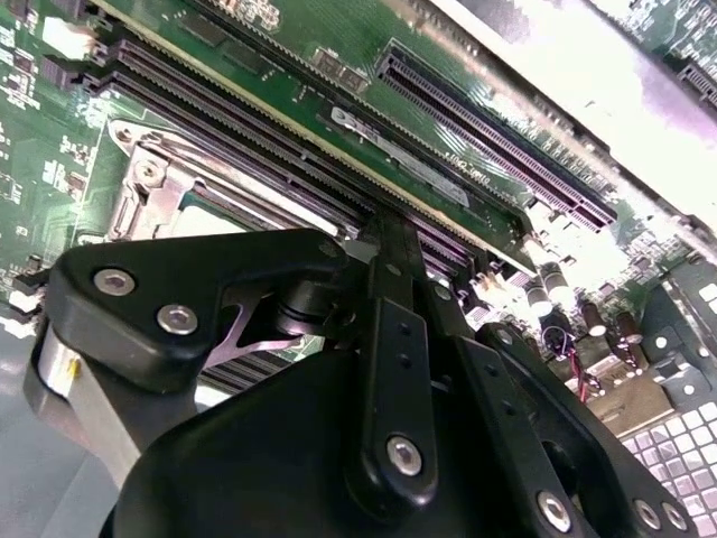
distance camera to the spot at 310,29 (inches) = 5
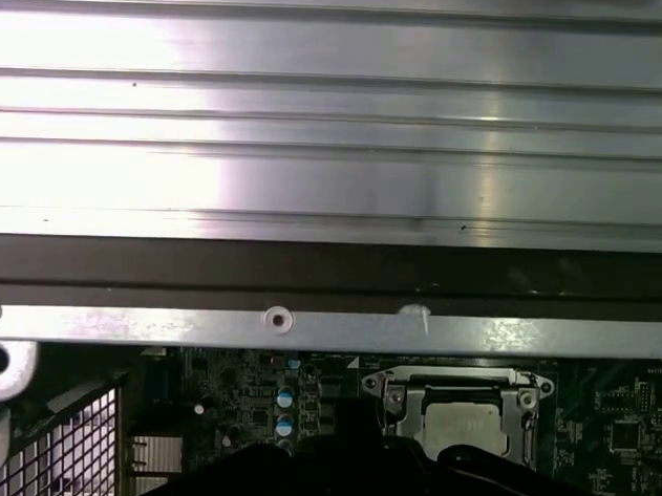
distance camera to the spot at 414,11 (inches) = 9
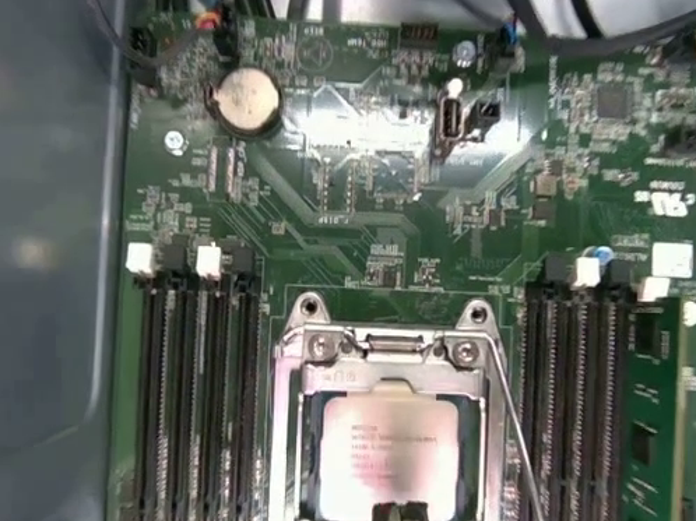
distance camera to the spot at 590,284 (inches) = 7
